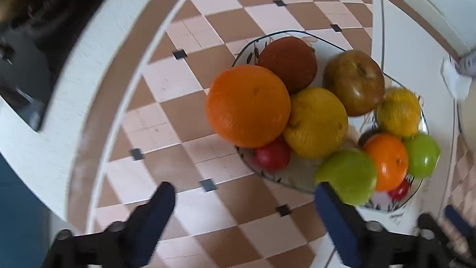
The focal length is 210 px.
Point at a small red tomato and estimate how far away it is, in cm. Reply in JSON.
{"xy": [273, 156], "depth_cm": 17.0}
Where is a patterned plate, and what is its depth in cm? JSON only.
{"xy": [299, 172], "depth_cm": 19.2}
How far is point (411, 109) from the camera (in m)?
0.169
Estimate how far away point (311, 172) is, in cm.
19.5
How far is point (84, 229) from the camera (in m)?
0.181
